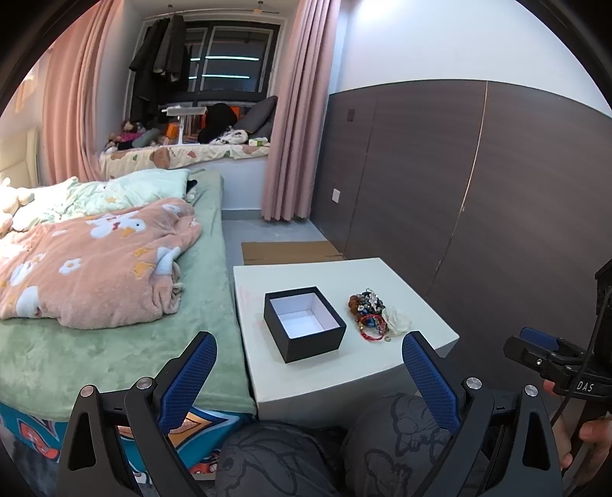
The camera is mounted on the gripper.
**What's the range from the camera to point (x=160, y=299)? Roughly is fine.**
Roughly 0.38 metres.

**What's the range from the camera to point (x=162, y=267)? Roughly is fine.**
Roughly 0.44 metres.

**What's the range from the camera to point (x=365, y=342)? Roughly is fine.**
Roughly 0.42 metres.

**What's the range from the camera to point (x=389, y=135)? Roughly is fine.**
Roughly 1.06 metres.

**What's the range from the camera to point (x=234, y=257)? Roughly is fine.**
Roughly 1.45 metres.

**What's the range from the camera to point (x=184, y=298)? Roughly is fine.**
Roughly 0.44 metres.

